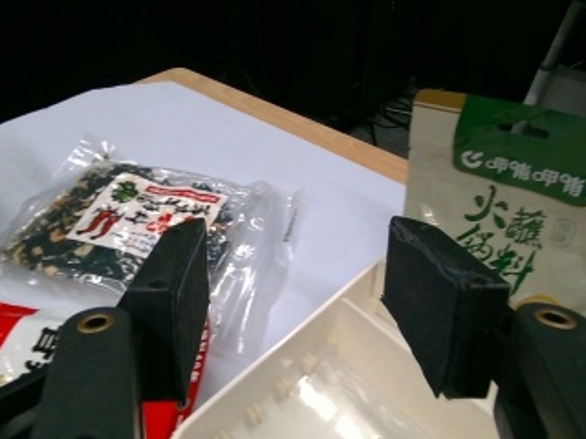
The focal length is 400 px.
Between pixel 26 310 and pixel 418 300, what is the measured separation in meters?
0.332

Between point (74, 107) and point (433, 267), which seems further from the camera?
point (74, 107)

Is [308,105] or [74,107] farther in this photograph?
[308,105]

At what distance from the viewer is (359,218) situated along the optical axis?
0.408 metres

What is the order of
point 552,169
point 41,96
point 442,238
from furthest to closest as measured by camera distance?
point 41,96
point 552,169
point 442,238

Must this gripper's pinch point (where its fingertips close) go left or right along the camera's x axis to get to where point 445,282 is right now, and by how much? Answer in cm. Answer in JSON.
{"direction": "right", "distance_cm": 2.8}

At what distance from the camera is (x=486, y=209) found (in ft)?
0.826

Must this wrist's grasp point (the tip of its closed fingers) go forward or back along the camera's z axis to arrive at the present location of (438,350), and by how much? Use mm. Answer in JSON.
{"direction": "back", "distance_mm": 33}

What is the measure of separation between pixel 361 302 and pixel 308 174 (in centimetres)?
20.4

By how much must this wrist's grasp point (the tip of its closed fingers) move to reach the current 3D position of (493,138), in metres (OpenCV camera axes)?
(0.110, -0.052, 0.115)

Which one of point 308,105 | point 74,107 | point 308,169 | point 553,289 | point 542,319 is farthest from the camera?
point 308,105

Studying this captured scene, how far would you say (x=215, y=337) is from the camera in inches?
11.75

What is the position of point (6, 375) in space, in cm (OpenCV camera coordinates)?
(-19.7, 10.8, 25.8)

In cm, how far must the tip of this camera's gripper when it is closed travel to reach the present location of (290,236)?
26.8

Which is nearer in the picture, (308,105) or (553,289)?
(553,289)

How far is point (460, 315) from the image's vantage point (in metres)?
0.073

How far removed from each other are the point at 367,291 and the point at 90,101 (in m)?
0.524

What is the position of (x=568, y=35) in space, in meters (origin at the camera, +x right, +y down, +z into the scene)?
(0.888, -0.596, 1.351)

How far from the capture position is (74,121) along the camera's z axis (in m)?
0.541

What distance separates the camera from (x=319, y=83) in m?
1.707

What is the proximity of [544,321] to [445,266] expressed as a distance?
18mm

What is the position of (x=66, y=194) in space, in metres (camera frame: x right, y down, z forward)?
(-0.234, -0.026, 0.394)

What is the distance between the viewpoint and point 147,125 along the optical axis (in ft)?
1.764

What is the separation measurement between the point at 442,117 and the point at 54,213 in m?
0.348

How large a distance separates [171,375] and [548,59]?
1.702 meters

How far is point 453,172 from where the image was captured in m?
0.254

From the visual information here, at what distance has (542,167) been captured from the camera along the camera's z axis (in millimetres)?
216
